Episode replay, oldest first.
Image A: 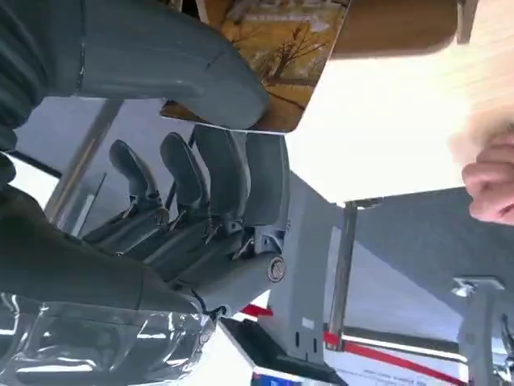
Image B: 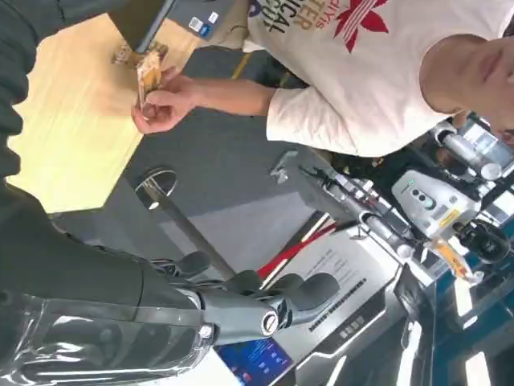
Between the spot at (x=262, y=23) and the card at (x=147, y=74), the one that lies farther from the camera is the spot at (x=262, y=23).
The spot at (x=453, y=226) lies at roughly 1739 millimeters from the camera.
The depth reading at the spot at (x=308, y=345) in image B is 7520 millimeters.
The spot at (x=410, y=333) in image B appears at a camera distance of 4300 millimeters.
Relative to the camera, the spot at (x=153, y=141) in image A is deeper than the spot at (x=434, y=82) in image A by 1739 millimeters.
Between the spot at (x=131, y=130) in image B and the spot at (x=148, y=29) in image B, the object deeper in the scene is the spot at (x=131, y=130) in image B.
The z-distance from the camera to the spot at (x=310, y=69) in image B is 738 millimeters.
